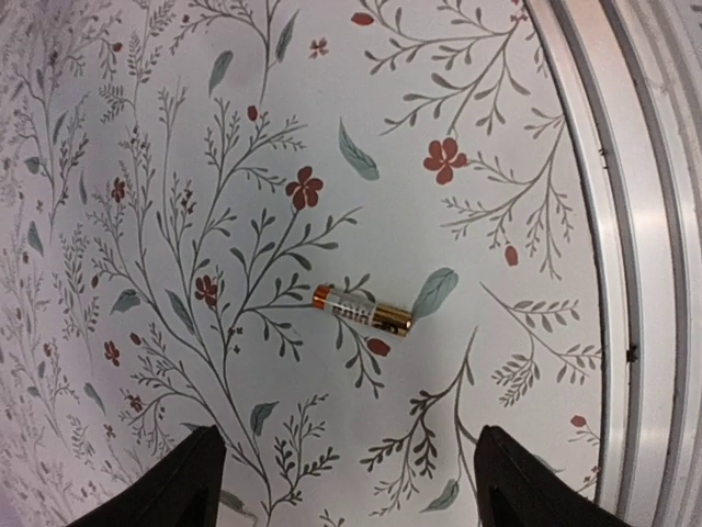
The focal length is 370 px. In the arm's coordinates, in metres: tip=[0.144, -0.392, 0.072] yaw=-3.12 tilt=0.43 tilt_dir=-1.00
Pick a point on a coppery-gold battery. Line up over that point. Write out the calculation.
Coppery-gold battery: pixel (384, 317)
Going straight down, the gripper lands at: (387, 364)
Gap right in the picture: about -0.001 m
Gap up in the picture: about 0.023 m
Picture right, in the arm's axes = (cos(yaw), sin(yaw)) = (cos(-3.12), sin(-3.12)) = (-1.000, -0.022)
Picture up, in the arm's axes = (-sin(yaw), cos(yaw)) = (0.022, -1.000)
Move = gap right * picture right + gap up * picture up = -0.001 * (-1.000, -0.022) + 0.023 * (0.022, -1.000) = (0.002, -0.023) m
Target = tip + move = (0.144, -0.392) + (0.002, -0.023) = (0.146, -0.415) m
Distance to move = sqrt(0.002^2 + (-0.023)^2) = 0.023 m
Lined up before the move (within 0.02 m)? 0.023 >= 0.02, so no
